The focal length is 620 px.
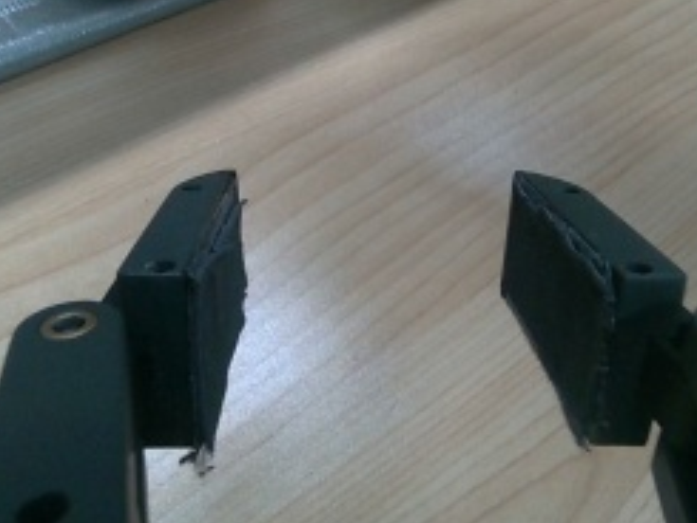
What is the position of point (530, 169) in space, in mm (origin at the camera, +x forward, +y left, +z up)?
(216, -64, 33)

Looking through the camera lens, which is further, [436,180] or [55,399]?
[436,180]

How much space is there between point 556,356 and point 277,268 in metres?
0.102

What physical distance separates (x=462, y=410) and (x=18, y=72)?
6.90 inches

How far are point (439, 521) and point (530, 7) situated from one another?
0.206 metres

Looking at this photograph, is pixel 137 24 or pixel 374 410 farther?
pixel 137 24

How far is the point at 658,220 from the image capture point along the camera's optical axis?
8.47 inches

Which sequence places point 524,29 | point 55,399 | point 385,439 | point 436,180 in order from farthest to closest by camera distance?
point 524,29, point 436,180, point 385,439, point 55,399

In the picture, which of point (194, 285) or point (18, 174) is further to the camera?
point (18, 174)

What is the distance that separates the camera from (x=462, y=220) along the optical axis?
0.201 metres

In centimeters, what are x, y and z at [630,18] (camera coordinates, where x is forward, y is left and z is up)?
(26.5, -12.2, 10.6)

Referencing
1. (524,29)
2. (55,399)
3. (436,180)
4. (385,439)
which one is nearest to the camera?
(55,399)

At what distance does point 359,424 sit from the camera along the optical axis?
166 millimetres

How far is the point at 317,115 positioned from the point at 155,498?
0.129 meters

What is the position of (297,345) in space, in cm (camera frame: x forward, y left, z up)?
(17.3, 1.4, -2.3)

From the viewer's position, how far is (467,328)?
184mm

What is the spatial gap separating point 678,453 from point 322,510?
100mm

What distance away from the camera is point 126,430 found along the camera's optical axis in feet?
0.200

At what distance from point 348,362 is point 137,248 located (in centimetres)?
9.8

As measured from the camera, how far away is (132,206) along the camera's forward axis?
0.184 m

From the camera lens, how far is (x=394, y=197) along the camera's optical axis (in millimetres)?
201

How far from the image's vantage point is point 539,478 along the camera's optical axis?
0.549ft

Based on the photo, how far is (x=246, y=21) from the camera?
0.226 m
